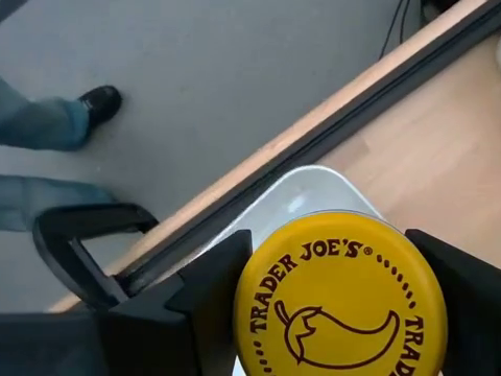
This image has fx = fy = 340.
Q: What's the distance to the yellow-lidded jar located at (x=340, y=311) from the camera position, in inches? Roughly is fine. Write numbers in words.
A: three inches
